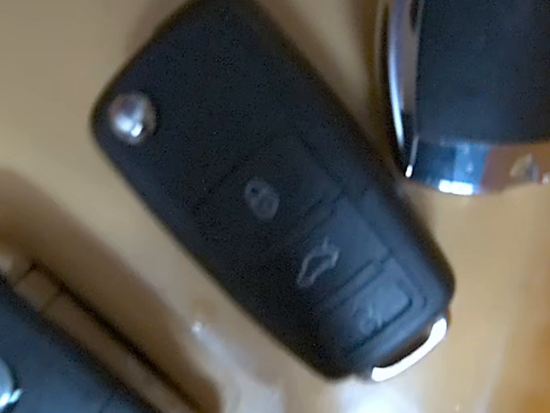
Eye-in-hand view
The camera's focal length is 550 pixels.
Before I do anything, I need to know how wide the black car key seen at (226, 131) is. A rough figure will do.
Answer:
33 mm.
Guess how far the black car key seen at (226, 131) is from the lens. A rough figure will do.
Answer:
85 mm.
How long is the black car key seen at (226, 131) please? A rough figure will do.
Answer:
69 mm.
